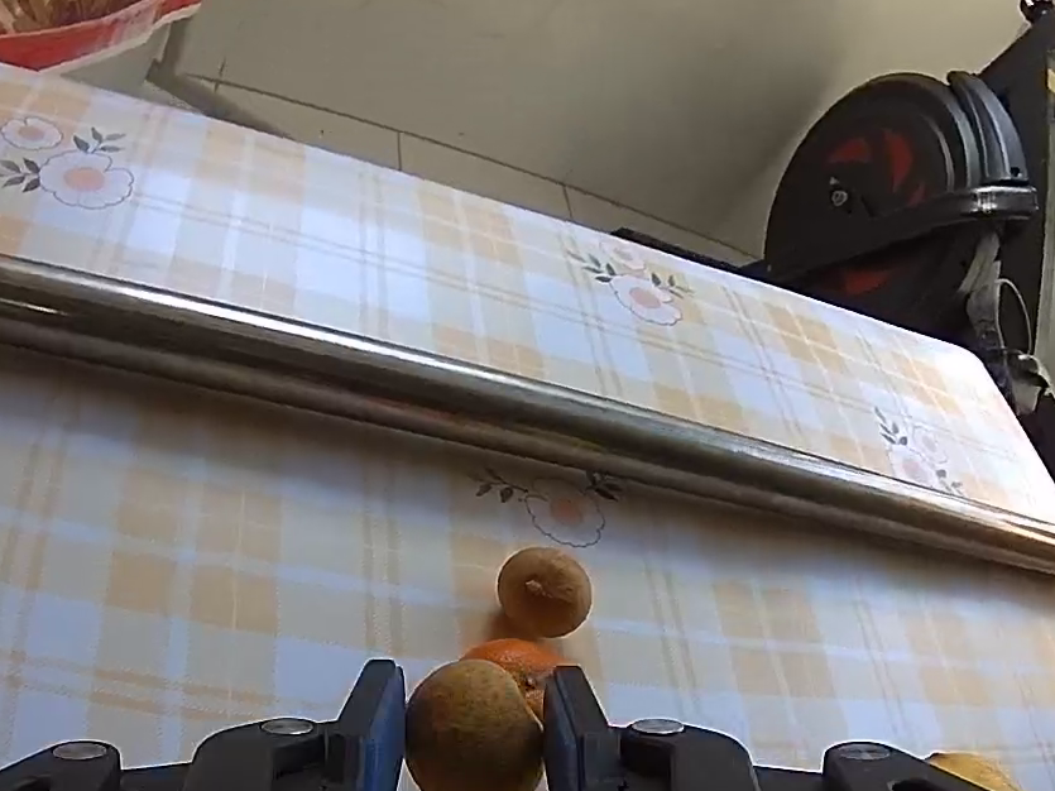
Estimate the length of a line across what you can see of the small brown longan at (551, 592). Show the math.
True span ≈ 2.9 cm
Endpoints: (497, 592), (591, 592)
Span in the image = 591 - 497 = 94 px
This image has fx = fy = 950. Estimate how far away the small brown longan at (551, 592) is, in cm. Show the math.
Depth = focal length × true span / span in the image = 950 × 2.9 / 94 = 29.3 cm
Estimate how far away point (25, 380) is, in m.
0.27
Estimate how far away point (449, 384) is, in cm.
31.5
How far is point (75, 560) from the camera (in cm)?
24.5
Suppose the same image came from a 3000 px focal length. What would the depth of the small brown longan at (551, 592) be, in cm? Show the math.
Depth = focal length × true span / span in the image = 3000 × 2.9 / 94 = 92.6 cm
